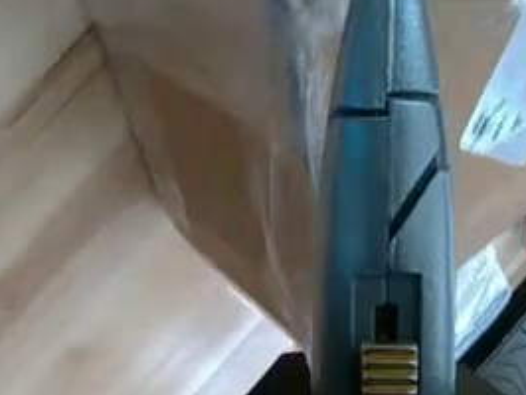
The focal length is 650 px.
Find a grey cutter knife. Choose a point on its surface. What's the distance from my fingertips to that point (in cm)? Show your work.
Where the fingertips would meet: pixel (371, 385), depth ≈ 10.9 cm
Grey cutter knife: pixel (376, 218), depth ≈ 7.9 cm
Forward = object depth − fingertip depth = 7.9 − 10.9 = -3.0 cm
Right of the fingertips ≈ -0.2 cm
Down from the fingertips ≈ -2.6 cm
Distance = √(forward² + right² + down²) = √((-3.0)² + (-0.2)² + (-2.6)²) = 4.0 cm
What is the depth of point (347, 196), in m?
0.080
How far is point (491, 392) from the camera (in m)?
0.089
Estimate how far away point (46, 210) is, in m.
0.199
